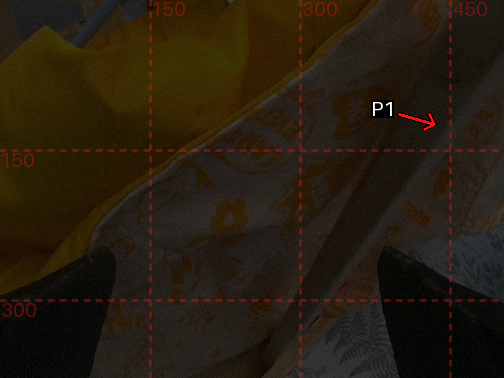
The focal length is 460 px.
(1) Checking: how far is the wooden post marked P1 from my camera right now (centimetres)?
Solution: 13.4 cm
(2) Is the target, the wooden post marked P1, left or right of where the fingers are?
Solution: Right
